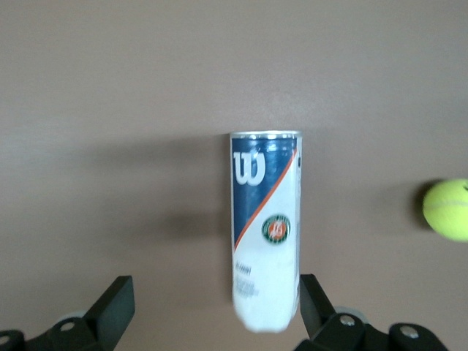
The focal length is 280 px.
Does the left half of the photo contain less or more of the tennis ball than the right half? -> less
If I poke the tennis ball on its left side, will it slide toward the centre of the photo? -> no
